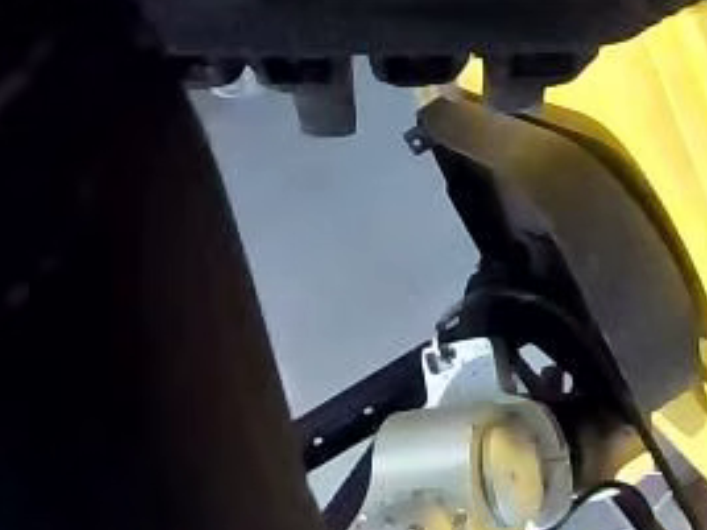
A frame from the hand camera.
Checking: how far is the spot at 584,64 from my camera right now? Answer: 8.1 cm
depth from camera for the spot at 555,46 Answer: 6.8 cm
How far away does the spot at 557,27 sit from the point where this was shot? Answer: 6.5 cm
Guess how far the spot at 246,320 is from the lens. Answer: 6.1 cm
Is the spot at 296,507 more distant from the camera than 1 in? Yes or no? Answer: Yes
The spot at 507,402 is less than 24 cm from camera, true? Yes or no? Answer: No
